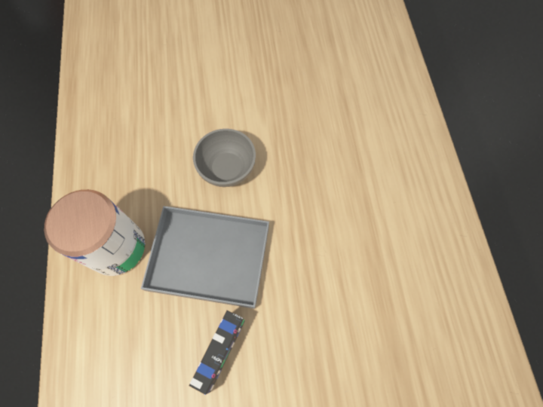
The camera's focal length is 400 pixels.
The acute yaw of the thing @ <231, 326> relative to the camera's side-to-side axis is 65°.
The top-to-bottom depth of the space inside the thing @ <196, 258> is 1.6cm.
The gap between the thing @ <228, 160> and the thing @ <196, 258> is 3.6cm.
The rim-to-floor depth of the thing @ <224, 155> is 3.1cm.
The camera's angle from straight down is 21°.
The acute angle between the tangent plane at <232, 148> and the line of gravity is 49°.
